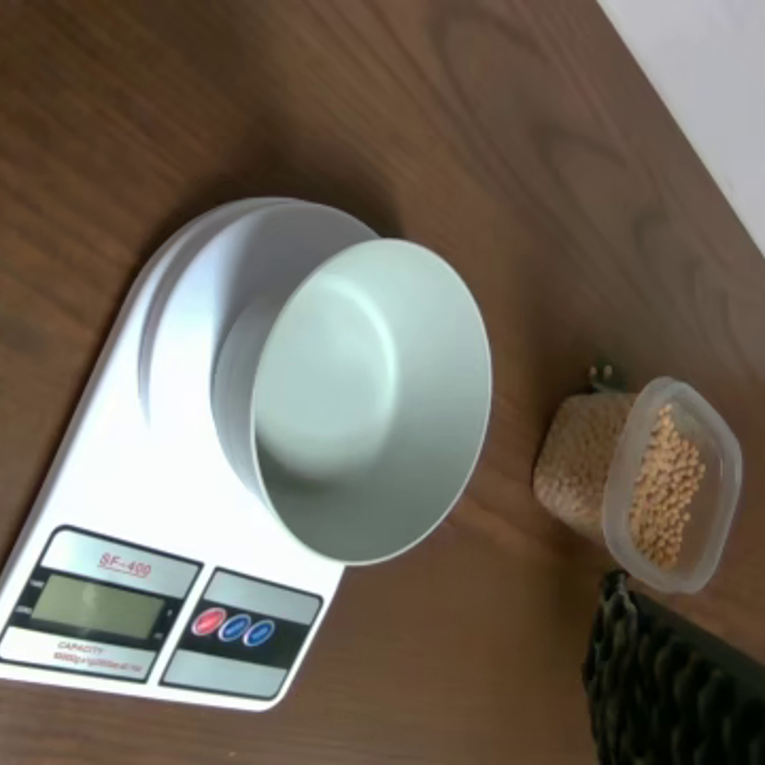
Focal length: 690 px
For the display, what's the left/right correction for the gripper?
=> Maybe 7.9 cm to the left.
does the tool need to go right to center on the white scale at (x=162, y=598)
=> no
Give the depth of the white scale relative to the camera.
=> Looks like 28.1 cm.
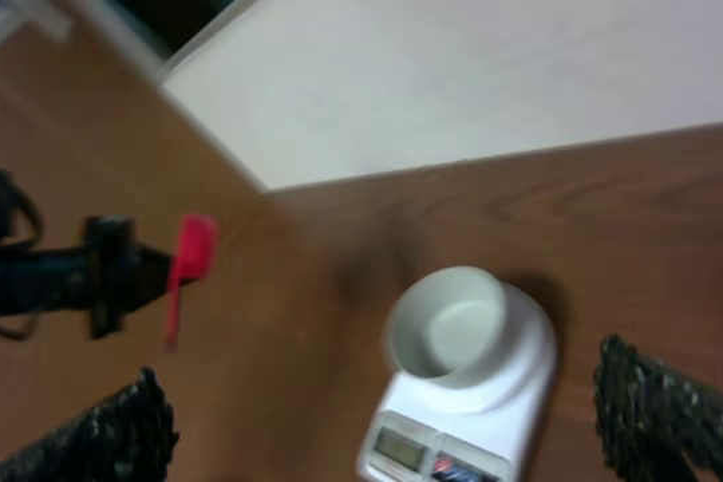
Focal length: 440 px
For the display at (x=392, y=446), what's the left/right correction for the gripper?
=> Maybe 2.4 cm to the right.
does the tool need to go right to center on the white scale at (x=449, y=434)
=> yes
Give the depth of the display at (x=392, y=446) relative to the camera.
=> Looks like 42.3 cm.
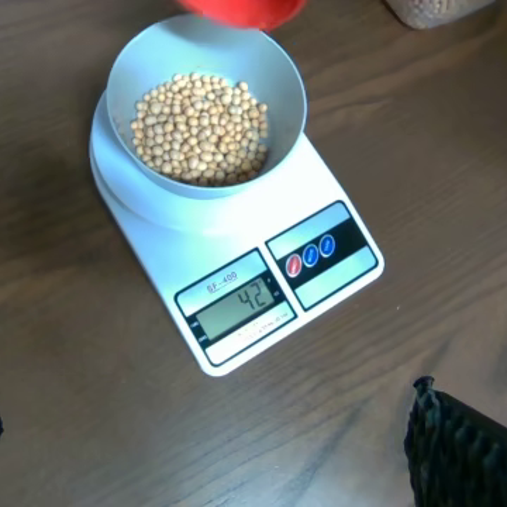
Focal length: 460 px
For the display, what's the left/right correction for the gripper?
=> Maybe 3.1 cm to the right.
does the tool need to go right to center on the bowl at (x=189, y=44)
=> no
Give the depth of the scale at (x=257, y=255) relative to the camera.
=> Looks like 31.5 cm.
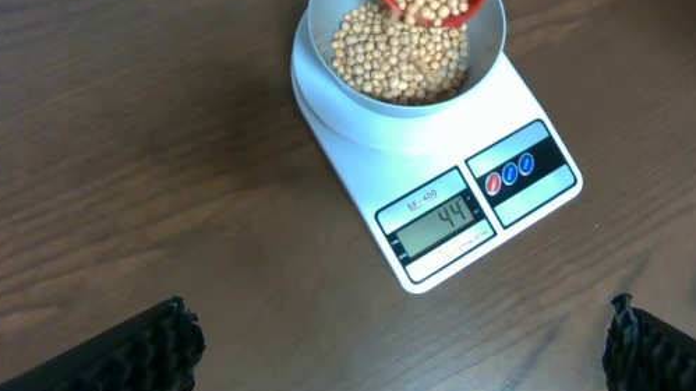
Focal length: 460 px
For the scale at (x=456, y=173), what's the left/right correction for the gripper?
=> Maybe 3.5 cm to the right.
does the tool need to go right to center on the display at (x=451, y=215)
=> yes
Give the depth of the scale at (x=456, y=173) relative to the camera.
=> Looks like 31.5 cm.
